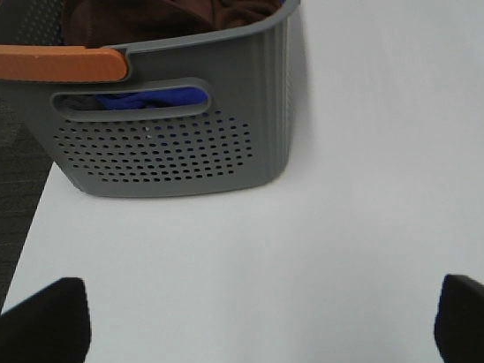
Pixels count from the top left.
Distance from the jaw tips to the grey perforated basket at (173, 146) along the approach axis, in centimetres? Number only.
27.3
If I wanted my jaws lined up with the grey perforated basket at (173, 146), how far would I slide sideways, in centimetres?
left: 7.5
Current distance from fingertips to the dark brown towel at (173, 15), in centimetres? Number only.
39.1
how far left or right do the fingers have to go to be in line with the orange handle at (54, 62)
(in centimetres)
left: 13.9
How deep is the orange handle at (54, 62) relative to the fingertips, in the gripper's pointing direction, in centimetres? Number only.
21.1
